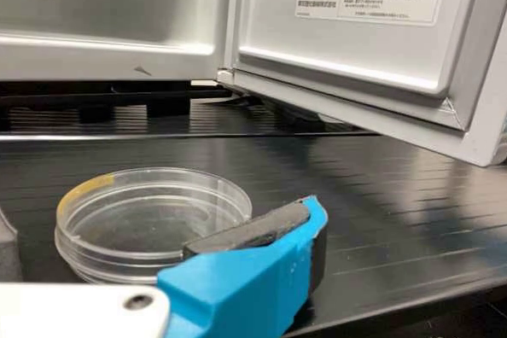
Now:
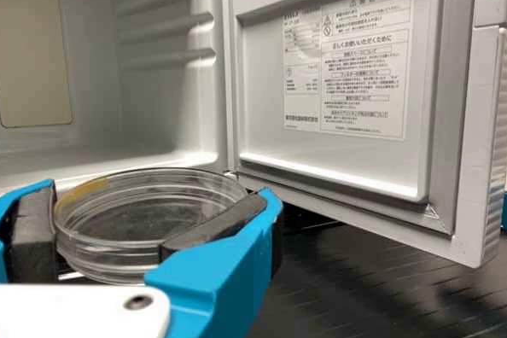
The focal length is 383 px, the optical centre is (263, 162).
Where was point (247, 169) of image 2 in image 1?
[245, 65]
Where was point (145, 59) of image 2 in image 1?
out of view
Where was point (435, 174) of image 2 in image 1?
[462, 64]
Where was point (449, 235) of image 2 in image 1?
[462, 131]
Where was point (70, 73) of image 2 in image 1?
out of view
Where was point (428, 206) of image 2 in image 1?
[446, 100]
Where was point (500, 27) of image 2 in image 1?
out of view
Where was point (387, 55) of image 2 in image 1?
out of view
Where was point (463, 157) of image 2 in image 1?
[498, 44]
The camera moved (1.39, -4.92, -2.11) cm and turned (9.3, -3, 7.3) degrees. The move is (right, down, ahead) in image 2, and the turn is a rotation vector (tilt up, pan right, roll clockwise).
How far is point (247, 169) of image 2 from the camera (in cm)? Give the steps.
Match in image 1: (245, 65)
Lens distortion: small
With the camera's turn undone = (245, 65) rotated by (-9.3, 3, -7.3) degrees = (257, 131)
Parallax in y = 131 − 169 = -38 px
Pixels from centre = 131 − 162 = -31 px
Depth = (focal length × move down − pixels from centre × move ahead) ÷ parallax = (383 × (-4.92) − (-31) × (-2.11)) ÷ (-38) = (-1884.36 − 65.41) ÷ (-38) = -1949.77 ÷ (-38) = 51.3 cm
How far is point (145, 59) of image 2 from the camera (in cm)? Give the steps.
Match in image 1: out of view, so can't triangulate
Estimated depth ≈ 64.7 cm
